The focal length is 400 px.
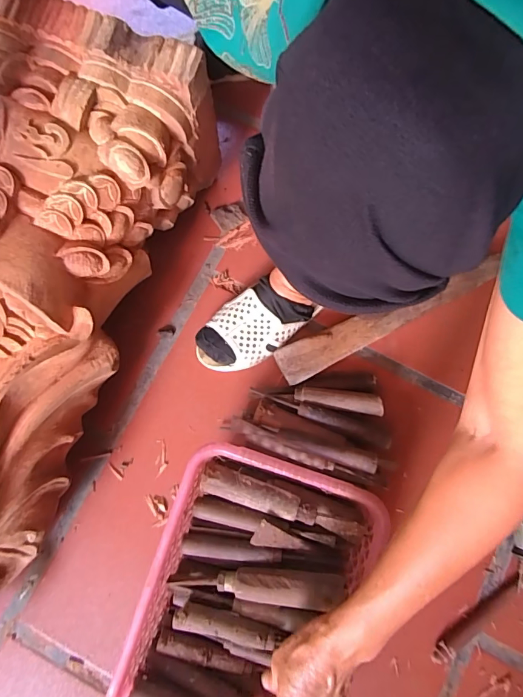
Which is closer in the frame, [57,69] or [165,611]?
[57,69]

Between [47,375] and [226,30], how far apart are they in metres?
0.35

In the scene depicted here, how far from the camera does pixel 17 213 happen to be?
39.6 cm

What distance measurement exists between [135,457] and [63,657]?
0.812ft

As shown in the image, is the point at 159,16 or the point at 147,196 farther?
the point at 159,16

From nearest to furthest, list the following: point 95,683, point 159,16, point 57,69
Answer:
point 57,69 → point 95,683 → point 159,16

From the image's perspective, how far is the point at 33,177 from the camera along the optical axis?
1.293 ft

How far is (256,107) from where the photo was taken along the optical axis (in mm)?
619

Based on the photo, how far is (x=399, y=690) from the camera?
1.602 ft

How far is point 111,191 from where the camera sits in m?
0.42

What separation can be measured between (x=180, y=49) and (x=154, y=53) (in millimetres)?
27

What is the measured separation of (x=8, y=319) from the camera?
0.41 m

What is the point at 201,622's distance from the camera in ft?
1.43

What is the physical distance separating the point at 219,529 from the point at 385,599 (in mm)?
218

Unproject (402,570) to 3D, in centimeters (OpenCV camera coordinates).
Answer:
(10.6, 16.7, 30.4)

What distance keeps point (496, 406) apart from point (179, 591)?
0.40 metres

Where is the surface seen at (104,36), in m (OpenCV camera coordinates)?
(-0.153, -0.305, 0.395)

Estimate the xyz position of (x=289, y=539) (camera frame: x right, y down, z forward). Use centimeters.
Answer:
(3.2, 21.6, 45.7)

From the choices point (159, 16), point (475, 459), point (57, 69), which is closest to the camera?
point (475, 459)

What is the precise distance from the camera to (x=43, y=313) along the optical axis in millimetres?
397

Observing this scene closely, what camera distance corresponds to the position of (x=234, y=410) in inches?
21.40

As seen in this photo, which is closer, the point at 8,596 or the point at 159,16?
the point at 8,596
